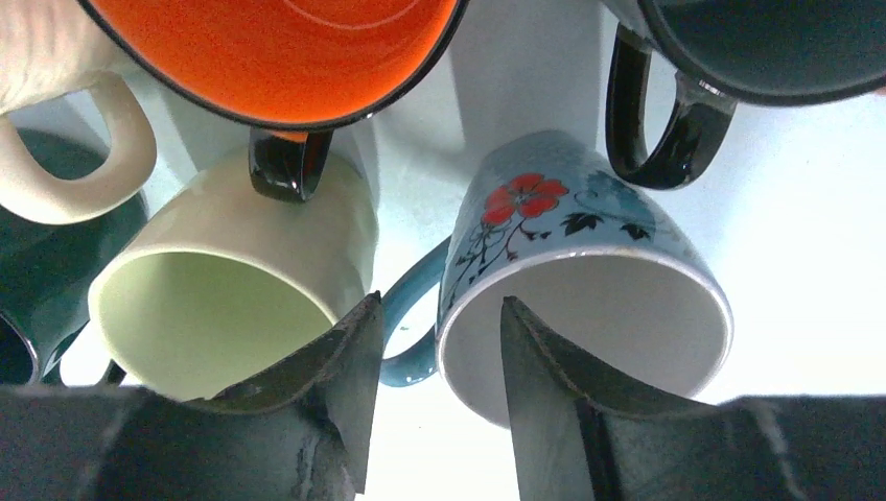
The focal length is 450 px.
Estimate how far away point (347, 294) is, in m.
0.155
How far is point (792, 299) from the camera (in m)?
0.252
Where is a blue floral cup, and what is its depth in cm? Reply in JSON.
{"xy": [564, 242], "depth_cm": 10.7}
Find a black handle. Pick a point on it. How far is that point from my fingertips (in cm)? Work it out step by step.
Where the fingertips would meet: pixel (441, 302), depth ≈ 14.9 cm
Black handle: pixel (287, 162), depth ≈ 12.7 cm
Ahead = object depth - fingertip depth = 12.7 - 14.9 = -2.2 cm
Right of the fingertips ≈ -4.3 cm
Down from the fingertips ≈ -4.2 cm
Distance = √(ahead² + right² + down²) = √((-2.2)² + (-4.3)² + (-4.2)²) = 6.4 cm
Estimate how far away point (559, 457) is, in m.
0.075
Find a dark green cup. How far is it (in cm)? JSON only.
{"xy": [53, 256], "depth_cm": 17.0}
